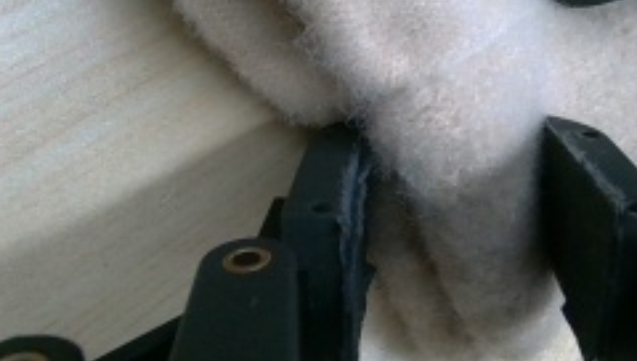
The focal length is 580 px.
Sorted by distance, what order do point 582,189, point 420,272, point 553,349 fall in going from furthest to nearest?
1. point 553,349
2. point 420,272
3. point 582,189

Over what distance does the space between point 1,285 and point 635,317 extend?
8.5cm

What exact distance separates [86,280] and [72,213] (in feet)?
0.03

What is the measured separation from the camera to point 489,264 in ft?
0.28

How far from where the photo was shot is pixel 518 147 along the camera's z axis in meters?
0.09

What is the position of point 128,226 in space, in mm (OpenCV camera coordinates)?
(-29, 7, 96)

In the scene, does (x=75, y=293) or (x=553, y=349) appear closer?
(x=75, y=293)

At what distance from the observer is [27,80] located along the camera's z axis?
3.70 inches

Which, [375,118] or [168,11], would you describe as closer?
[375,118]

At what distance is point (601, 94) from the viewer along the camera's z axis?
0.10 meters

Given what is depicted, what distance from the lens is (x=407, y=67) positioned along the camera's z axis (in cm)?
7.9

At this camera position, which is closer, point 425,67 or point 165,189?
point 425,67

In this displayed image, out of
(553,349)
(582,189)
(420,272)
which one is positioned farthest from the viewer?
(553,349)

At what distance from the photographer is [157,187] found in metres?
0.10

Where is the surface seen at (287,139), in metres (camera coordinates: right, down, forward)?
(-0.005, -0.008, 0.108)

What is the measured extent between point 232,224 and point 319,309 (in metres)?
0.04

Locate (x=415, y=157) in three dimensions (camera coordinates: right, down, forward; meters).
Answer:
(0.014, -0.003, 0.082)

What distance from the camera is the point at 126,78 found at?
100mm

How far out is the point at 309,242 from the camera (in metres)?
0.07

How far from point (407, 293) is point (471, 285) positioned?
0.02 m

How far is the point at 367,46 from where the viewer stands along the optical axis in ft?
0.25

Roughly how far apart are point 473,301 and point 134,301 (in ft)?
0.17

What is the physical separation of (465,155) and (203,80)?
4.9 centimetres
